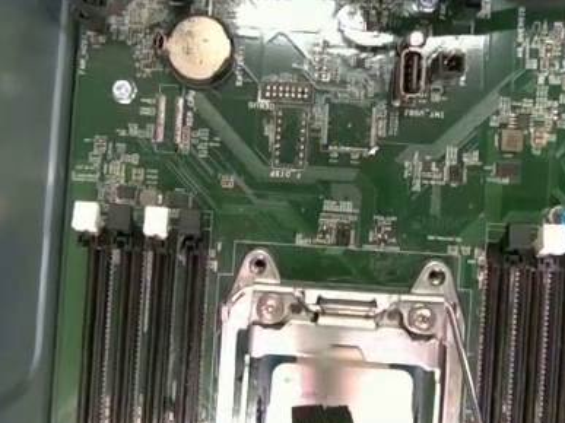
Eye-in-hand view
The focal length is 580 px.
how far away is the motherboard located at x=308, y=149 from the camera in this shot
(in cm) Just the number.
18.3
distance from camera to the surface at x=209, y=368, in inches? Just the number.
7.2
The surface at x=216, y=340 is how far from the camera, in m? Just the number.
0.182
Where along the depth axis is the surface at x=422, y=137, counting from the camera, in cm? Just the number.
18.2
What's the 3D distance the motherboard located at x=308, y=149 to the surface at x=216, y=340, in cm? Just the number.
6.6
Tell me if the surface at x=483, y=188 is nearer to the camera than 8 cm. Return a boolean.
False
